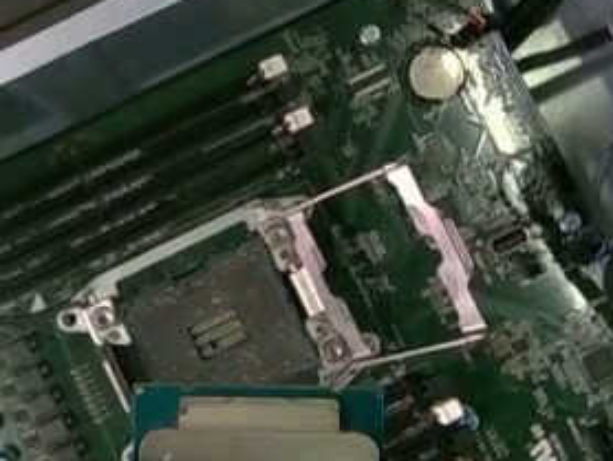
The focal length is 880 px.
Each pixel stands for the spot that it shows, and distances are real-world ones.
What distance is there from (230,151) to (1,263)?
0.308ft

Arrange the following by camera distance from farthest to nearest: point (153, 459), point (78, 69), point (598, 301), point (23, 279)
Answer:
point (598, 301) > point (23, 279) > point (78, 69) > point (153, 459)

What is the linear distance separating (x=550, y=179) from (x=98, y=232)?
0.553 ft

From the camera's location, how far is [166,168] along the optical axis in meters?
0.318

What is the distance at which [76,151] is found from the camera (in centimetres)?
31.5

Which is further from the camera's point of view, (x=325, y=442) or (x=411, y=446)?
(x=411, y=446)

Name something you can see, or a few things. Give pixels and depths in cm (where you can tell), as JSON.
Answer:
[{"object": "cpu cover", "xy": [448, 252], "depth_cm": 27.6}, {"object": "green motherboard", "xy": [543, 444], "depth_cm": 33.8}, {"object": "thin wire locking lever", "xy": [340, 190]}]

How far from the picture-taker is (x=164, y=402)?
159mm

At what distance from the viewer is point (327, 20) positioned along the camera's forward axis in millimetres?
326

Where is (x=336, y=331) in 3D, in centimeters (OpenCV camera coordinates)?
(1.0, 3.6, 32.1)

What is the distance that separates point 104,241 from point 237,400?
16.8 centimetres

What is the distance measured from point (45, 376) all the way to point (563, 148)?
215mm

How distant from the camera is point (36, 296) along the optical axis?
317 millimetres

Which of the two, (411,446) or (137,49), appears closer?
(137,49)

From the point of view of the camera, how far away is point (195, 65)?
0.317m

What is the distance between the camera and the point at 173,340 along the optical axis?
12.58 inches

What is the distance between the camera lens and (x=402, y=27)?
32.9 cm

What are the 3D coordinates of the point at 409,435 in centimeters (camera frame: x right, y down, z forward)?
(3.6, 7.3, 32.8)
